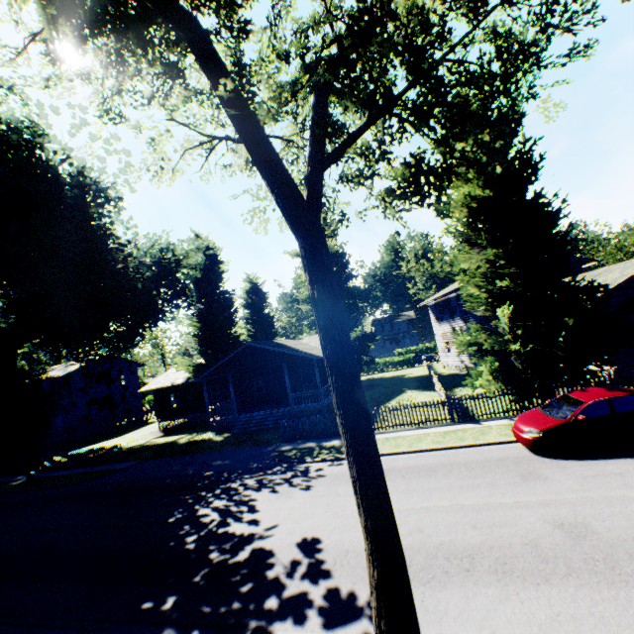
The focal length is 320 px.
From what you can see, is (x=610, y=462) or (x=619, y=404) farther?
(x=619, y=404)

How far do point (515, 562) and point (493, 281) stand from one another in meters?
12.6

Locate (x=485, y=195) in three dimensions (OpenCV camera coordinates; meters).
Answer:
(7.70, -5.54, 14.46)

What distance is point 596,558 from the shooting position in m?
6.03

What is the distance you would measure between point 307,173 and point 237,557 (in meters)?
9.38

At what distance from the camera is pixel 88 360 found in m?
29.2

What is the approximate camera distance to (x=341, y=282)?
136ft

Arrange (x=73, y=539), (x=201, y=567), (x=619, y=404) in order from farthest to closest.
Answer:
(x=73, y=539)
(x=619, y=404)
(x=201, y=567)

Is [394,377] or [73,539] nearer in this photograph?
[73,539]

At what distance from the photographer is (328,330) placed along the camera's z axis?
13.5ft

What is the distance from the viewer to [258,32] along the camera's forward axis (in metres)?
7.61

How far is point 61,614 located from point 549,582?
1054 centimetres

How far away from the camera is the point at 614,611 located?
4957 millimetres

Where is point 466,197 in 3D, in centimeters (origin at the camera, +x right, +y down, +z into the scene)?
(726, -581, 1543)

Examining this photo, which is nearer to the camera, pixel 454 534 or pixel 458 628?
pixel 458 628

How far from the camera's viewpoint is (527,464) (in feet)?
33.7

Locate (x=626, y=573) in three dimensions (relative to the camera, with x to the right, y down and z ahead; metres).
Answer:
(5.46, 4.52, 5.59)

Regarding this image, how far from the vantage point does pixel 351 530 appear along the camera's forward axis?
8500mm

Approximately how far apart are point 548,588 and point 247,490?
10.00 meters

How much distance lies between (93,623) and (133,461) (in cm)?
1638

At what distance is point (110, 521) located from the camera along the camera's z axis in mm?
12219

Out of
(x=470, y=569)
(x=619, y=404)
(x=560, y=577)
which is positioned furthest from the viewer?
(x=619, y=404)

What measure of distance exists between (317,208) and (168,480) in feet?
54.4
